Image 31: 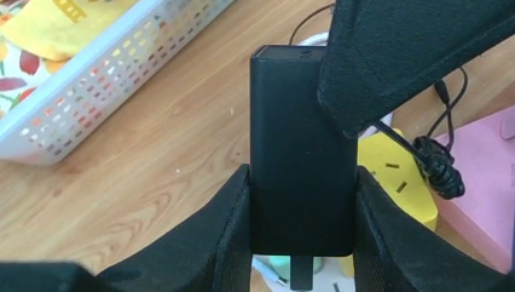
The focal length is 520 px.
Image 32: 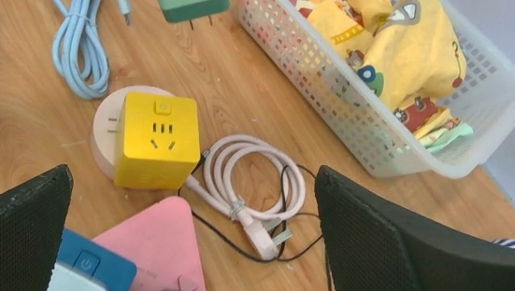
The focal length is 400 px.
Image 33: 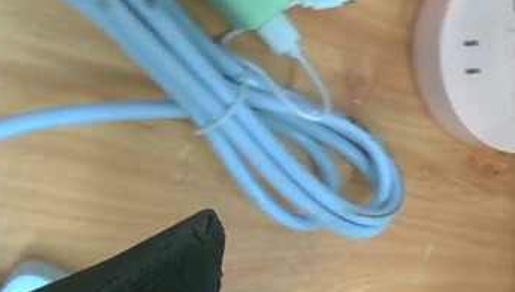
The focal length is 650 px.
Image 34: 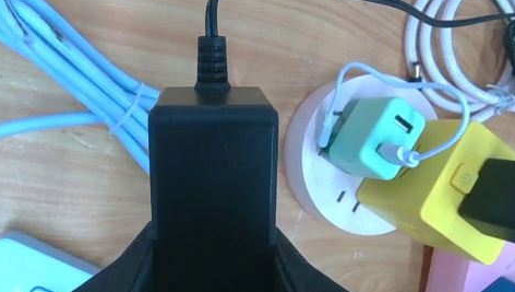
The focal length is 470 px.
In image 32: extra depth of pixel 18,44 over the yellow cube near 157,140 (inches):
3.2
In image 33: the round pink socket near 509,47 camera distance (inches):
11.4
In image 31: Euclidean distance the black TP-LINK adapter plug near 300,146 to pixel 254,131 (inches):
0.4
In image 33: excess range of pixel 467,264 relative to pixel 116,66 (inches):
2.0
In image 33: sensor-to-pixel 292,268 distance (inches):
12.2
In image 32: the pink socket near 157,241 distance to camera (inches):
12.1
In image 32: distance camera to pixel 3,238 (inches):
3.7
